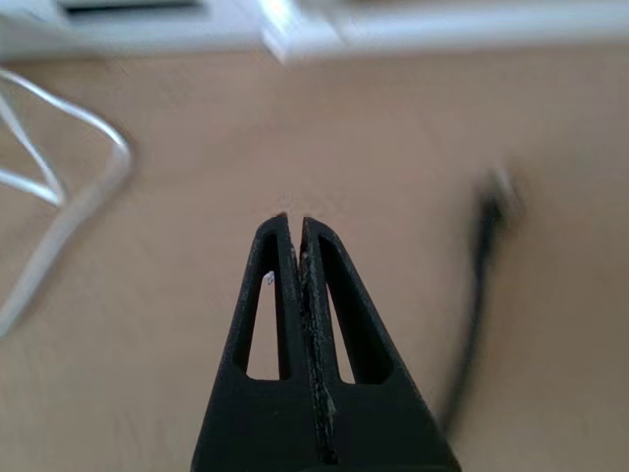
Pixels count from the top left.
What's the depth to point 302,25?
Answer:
19 cm.
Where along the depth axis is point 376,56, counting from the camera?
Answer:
22 cm.
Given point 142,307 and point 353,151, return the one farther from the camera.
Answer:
Point 353,151.
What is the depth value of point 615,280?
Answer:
20 cm.
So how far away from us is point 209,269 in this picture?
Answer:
17 cm.
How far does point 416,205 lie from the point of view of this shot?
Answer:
20 cm.
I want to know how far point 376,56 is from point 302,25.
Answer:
5 cm.
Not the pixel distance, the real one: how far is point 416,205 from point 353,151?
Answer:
3 cm.
